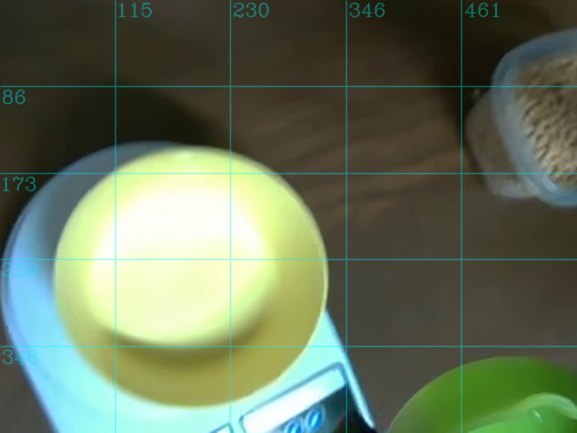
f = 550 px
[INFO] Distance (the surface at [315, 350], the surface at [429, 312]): 4 inches
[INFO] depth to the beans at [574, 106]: 16 inches
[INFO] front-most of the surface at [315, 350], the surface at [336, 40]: the surface at [315, 350]
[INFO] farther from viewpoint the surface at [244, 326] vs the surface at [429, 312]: the surface at [429, 312]
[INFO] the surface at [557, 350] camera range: 16 inches
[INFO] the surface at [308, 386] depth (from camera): 13 inches
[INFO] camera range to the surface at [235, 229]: 12 inches
